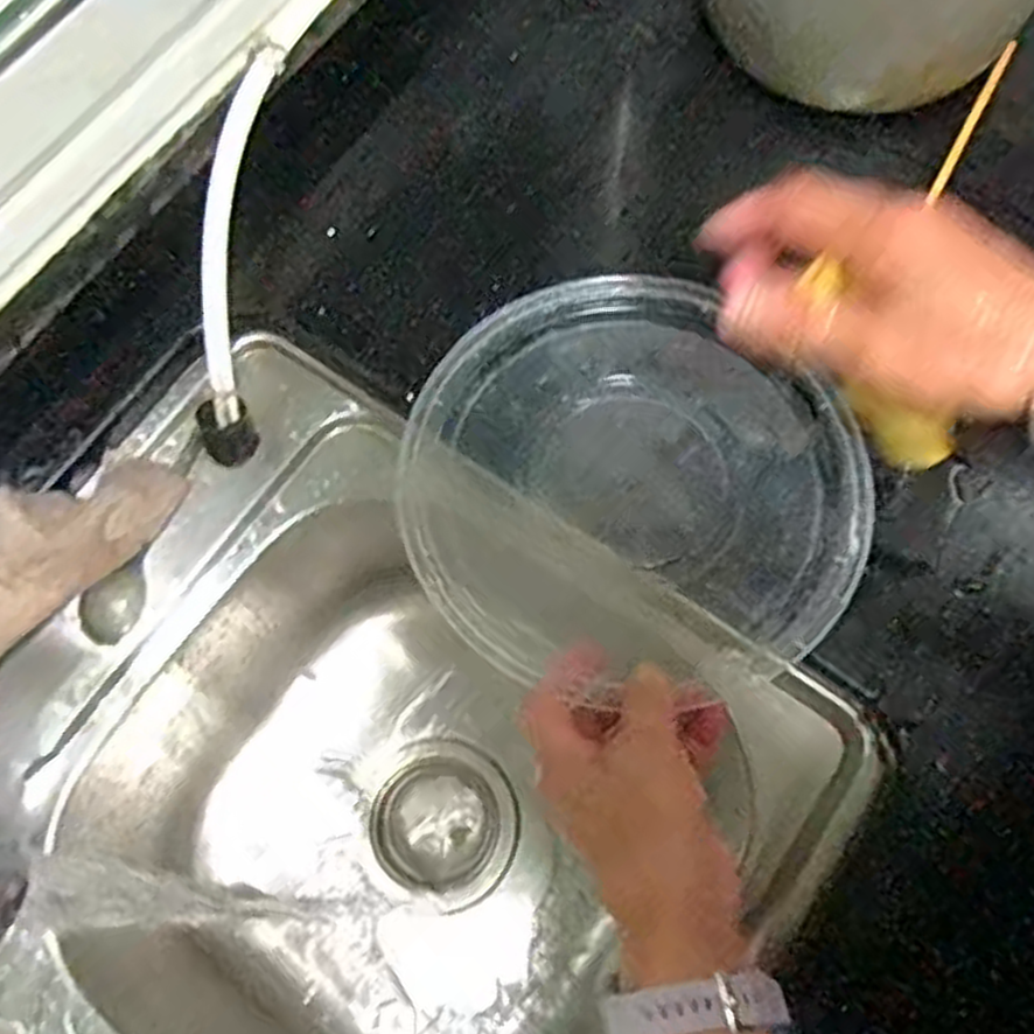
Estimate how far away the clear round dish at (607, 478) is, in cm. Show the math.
Edges: (396, 487), (875, 487)
Real size ≈ 25.9 cm
Size in pixels = 875 − 396 = 479 px
Focal length ≈ 910 px
Distance from the camera = focal length × real size ÷ size in pixels = 910 × 25.9 ÷ 479 = 49.2 cm
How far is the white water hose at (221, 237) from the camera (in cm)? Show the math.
Edges: (263, 49), (216, 420)
Real size ≈ 20.5 cm
Size in pixels = √((263 − 216)² + (420 − 49)²) = 374 px
Distance from the camera = focal length × real size ÷ size in pixels = 910 × 20.5 ÷ 374 = 49.9 cm
